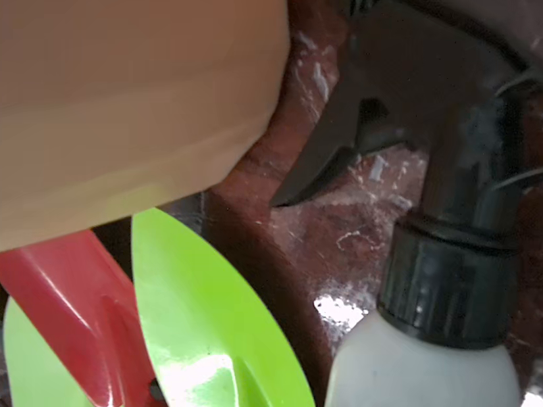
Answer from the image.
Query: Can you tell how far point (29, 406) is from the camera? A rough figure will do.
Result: Close to 0.25 meters.
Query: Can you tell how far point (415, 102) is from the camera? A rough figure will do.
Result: Close to 0.10 meters.
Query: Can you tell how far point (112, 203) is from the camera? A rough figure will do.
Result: Close to 0.13 meters.
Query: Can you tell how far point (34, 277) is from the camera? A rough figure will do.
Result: Close to 0.23 meters.
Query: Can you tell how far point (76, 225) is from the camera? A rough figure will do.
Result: Close to 0.13 meters.
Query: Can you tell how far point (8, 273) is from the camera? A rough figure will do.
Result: Close to 0.24 meters.
